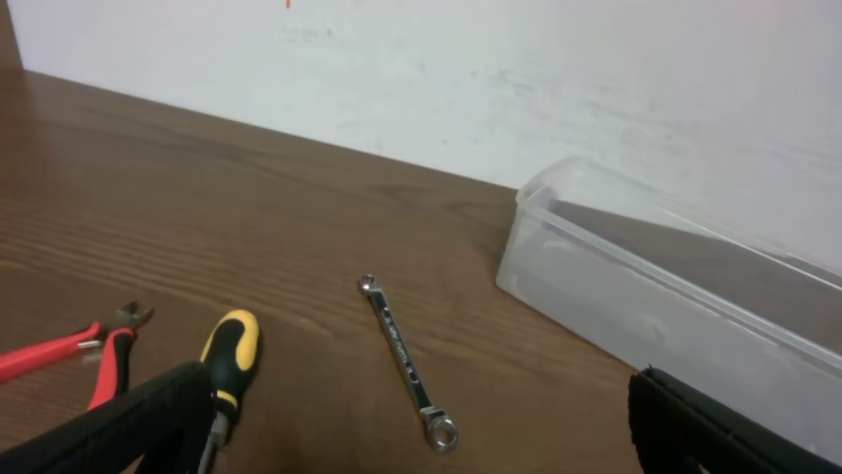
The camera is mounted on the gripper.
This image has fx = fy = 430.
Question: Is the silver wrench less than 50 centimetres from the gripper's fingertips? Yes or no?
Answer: Yes.

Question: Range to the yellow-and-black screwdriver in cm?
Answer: 25.2

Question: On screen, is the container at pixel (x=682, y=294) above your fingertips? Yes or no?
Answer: Yes.

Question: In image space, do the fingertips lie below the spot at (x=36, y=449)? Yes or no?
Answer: No.

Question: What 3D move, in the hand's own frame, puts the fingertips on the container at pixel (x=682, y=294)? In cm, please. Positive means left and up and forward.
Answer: [-19.0, -10.2, 19.1]

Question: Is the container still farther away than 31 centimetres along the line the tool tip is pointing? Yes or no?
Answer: No.

